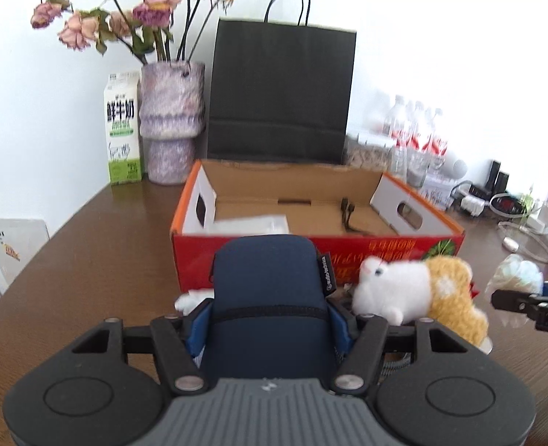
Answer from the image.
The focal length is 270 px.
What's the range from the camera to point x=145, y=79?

412 millimetres

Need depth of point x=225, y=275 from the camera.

145 millimetres

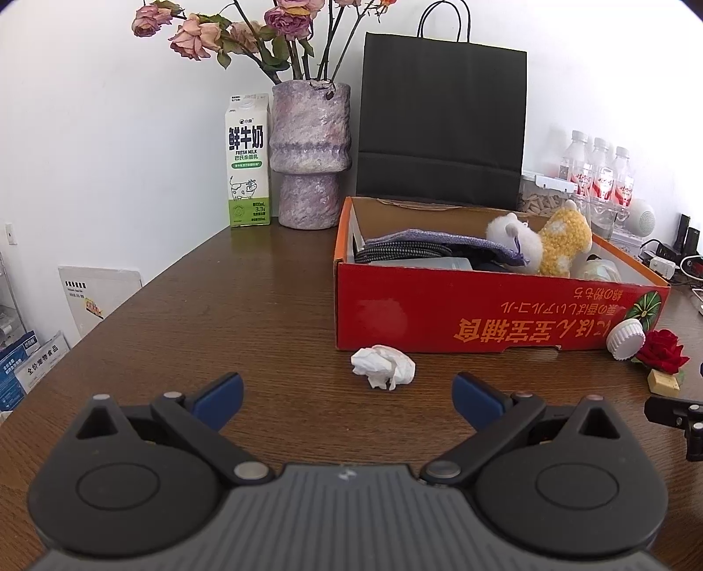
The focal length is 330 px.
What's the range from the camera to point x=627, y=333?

206 millimetres

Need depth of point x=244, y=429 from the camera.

174 millimetres

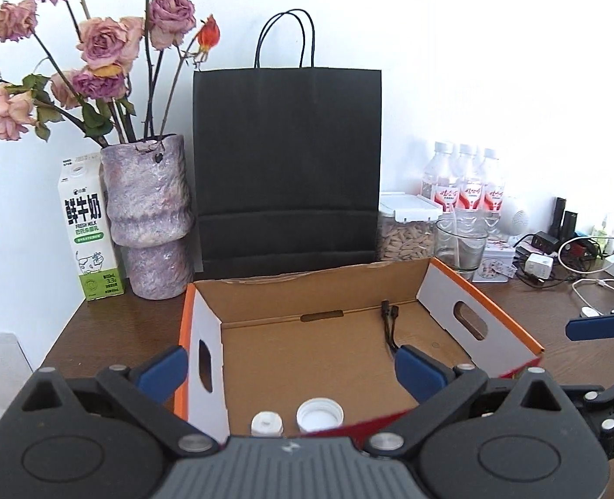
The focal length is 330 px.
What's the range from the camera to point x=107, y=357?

334 millimetres

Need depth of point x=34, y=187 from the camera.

453 millimetres

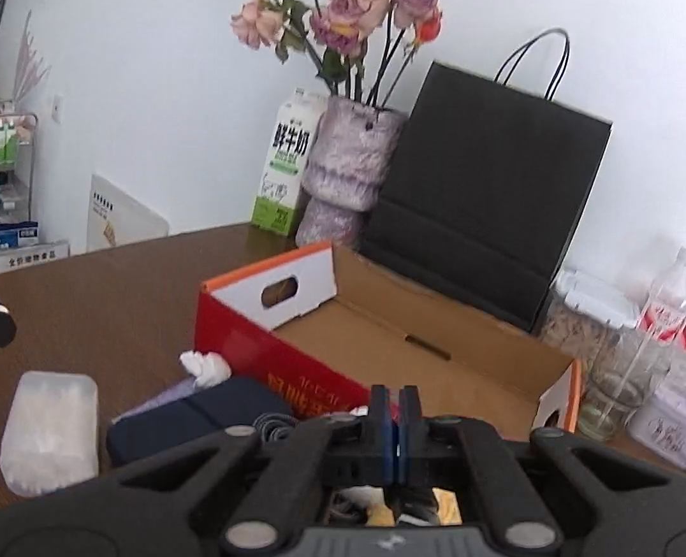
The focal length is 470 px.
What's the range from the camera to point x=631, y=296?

571 millimetres

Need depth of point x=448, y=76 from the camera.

561 millimetres

